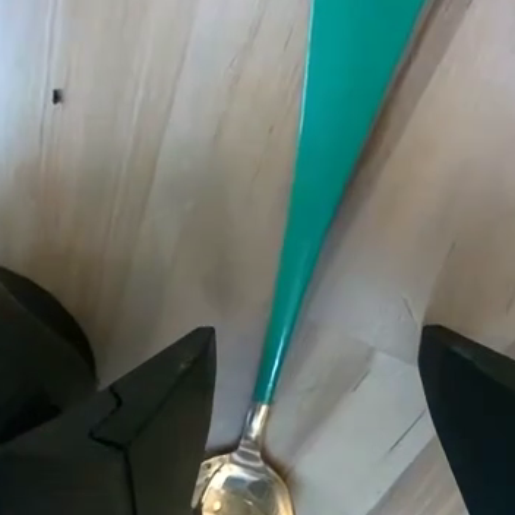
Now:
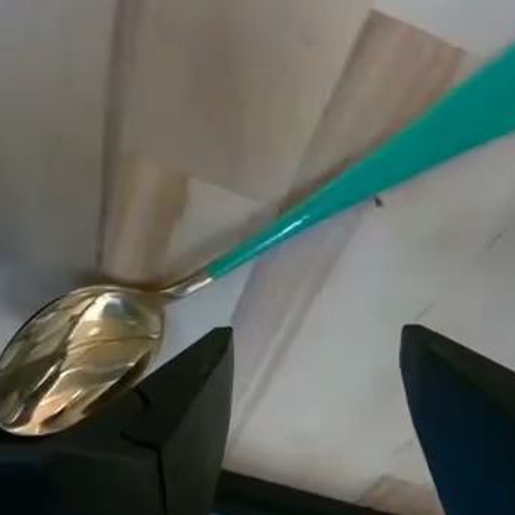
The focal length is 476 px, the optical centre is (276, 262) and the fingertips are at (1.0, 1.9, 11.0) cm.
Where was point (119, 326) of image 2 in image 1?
[237, 506]
